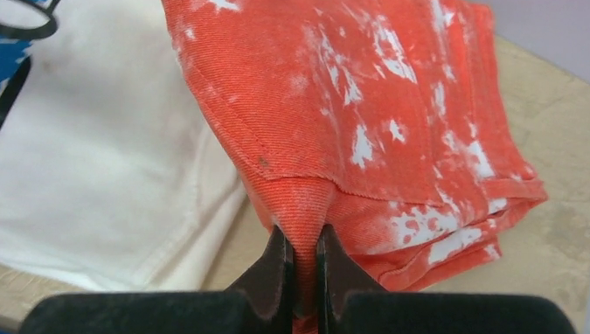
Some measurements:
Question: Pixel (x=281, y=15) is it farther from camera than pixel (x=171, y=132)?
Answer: No

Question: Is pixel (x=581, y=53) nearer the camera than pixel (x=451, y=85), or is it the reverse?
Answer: Pixel (x=451, y=85)

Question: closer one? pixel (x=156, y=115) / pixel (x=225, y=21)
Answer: Pixel (x=225, y=21)

